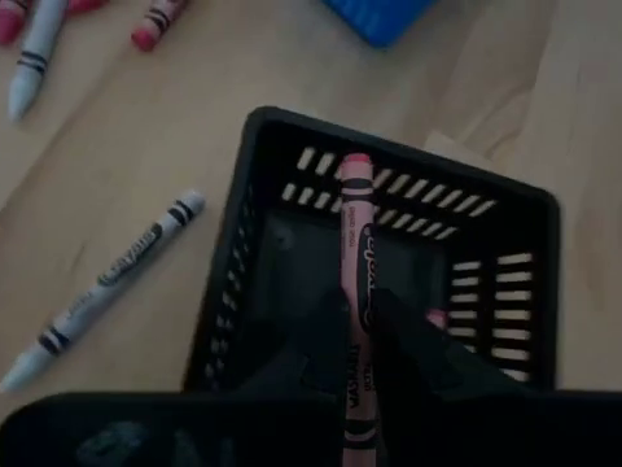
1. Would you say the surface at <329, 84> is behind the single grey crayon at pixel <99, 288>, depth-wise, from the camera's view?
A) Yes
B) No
A) Yes
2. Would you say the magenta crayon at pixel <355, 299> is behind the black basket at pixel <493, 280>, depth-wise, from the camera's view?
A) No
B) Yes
A) No
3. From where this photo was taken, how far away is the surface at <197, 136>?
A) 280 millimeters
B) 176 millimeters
B) 176 millimeters
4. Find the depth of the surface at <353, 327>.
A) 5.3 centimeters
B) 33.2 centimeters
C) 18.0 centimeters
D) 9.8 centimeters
D) 9.8 centimeters
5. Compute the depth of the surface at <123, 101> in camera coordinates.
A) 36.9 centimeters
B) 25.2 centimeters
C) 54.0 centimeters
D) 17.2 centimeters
D) 17.2 centimeters
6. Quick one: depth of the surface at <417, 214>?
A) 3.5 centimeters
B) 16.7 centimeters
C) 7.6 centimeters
B) 16.7 centimeters
